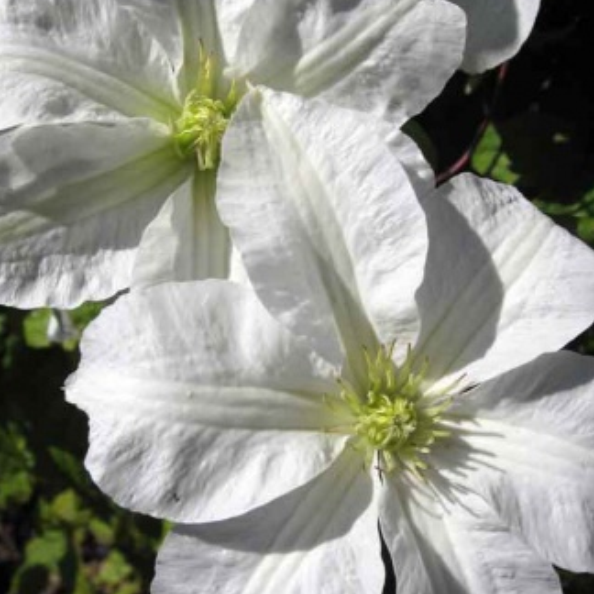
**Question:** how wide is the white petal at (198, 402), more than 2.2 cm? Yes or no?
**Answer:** yes

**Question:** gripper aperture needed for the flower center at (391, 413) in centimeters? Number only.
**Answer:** 2.9

